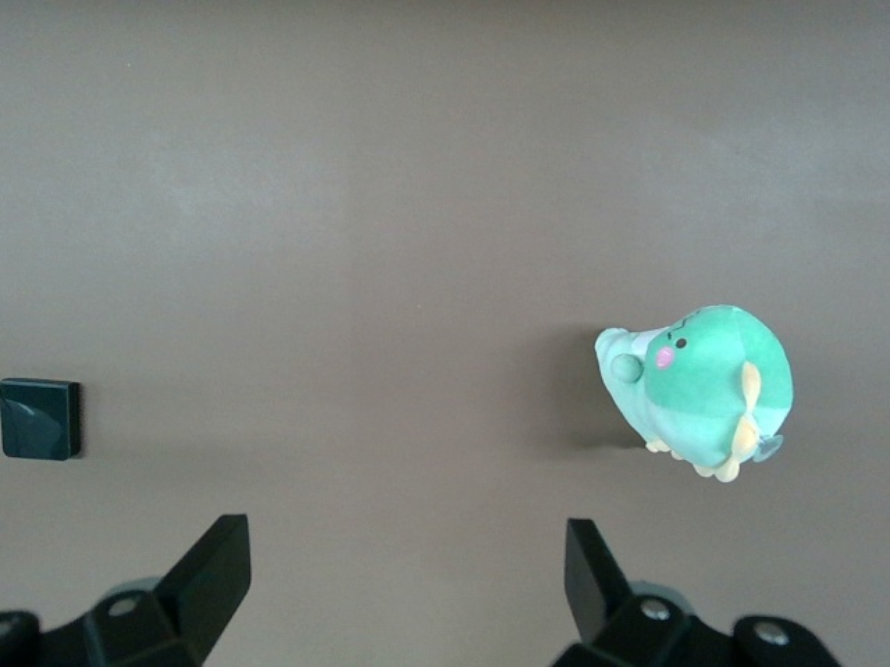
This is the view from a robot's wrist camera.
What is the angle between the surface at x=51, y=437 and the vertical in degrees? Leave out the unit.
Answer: 89
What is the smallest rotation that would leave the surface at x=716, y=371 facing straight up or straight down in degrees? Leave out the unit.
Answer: 32
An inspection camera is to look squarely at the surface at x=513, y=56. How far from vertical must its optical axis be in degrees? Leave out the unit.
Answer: 0
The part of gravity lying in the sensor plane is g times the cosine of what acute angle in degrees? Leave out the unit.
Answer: 83
